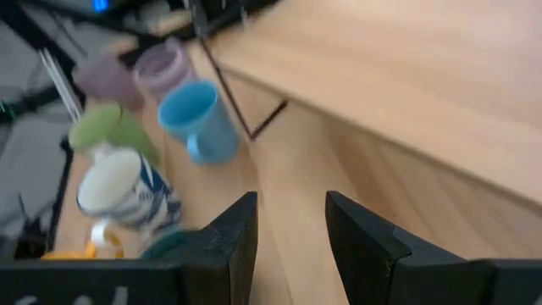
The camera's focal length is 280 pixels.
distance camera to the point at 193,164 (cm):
42.9
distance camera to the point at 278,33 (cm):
30.2
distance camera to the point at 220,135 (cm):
37.2
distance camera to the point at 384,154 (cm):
34.9
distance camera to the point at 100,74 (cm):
47.5
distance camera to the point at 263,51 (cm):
29.2
